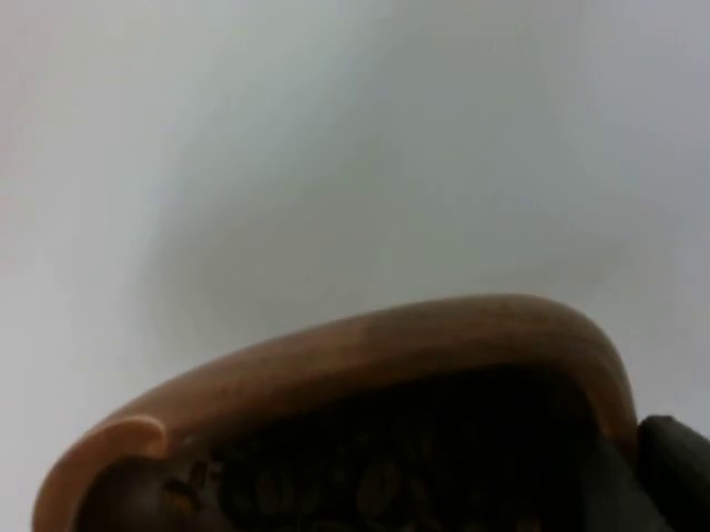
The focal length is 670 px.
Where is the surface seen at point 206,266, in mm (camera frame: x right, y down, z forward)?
(-35, -5, 162)

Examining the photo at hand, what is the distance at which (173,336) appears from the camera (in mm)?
164

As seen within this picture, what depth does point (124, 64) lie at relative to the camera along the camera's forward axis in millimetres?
157

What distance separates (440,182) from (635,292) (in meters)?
0.054

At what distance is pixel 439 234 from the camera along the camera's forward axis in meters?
0.162

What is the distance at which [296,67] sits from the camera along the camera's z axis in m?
0.157

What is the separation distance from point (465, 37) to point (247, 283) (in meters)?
0.077

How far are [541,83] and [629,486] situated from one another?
0.326 feet

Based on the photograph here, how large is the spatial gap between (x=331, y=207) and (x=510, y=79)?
5.1cm

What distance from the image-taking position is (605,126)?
15.9cm

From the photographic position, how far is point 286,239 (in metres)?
0.162

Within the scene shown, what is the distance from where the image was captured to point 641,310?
0.164 m

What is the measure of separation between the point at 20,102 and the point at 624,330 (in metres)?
0.152

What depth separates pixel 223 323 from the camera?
0.538 ft

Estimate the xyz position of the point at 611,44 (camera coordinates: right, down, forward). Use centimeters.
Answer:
(5.9, -5.5, 15.7)

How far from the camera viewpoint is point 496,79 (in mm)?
158

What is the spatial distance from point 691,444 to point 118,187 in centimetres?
12.9

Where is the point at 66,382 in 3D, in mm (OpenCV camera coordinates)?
(-69, 24, 164)
